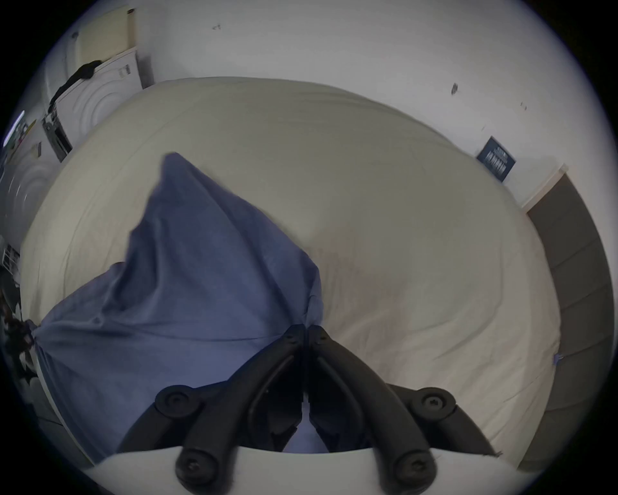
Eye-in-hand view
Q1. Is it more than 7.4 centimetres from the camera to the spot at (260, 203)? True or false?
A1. true

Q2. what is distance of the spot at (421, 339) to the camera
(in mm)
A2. 141 millimetres

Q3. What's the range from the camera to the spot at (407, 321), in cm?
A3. 14.7 centimetres

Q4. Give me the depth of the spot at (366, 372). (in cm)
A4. 5.9 centimetres

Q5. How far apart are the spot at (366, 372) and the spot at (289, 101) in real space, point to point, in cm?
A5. 44.4 centimetres

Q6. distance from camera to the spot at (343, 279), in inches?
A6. 6.2 inches

